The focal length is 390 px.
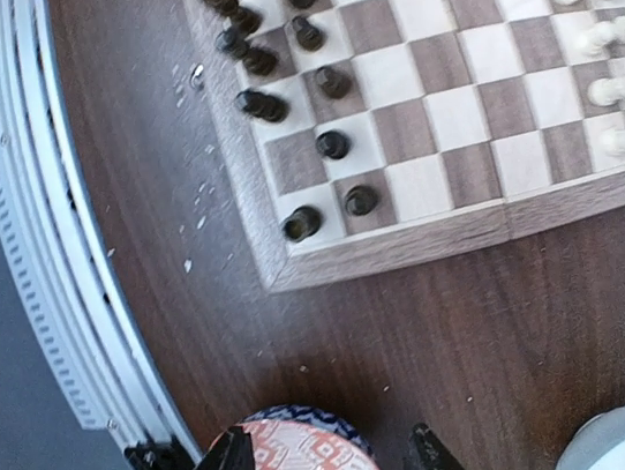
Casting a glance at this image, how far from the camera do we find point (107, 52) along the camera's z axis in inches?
9.53

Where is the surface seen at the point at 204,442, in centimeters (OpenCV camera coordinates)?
(-9.1, 17.4, 29.0)

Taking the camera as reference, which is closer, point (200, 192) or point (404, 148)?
point (404, 148)

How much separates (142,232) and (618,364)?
36.1cm

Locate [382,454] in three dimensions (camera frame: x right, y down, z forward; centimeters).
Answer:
(5.2, 16.5, 26.1)

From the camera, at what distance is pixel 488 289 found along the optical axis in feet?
0.737

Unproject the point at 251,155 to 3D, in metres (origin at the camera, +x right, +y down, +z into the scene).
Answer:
(-0.033, -0.044, 0.212)

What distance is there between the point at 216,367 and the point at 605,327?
28.1 centimetres

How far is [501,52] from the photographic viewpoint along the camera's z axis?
0.175 metres

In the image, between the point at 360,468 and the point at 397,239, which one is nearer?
the point at 397,239

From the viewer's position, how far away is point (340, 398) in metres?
0.257

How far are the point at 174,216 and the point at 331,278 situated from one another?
0.116 metres

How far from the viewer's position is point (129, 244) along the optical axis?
26.5 centimetres

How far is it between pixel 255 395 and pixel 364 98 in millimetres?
214

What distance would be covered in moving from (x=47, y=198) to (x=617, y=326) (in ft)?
1.473

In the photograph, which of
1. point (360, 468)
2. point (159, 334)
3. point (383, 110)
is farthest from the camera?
point (159, 334)

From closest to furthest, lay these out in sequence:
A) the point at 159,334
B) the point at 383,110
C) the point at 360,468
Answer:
the point at 383,110
the point at 360,468
the point at 159,334

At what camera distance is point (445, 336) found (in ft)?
0.771

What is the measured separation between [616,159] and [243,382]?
11.18 inches

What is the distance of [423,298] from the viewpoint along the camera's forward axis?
233mm

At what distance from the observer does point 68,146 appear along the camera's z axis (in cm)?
26.2

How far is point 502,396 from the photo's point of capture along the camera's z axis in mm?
235

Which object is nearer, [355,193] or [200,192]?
[355,193]
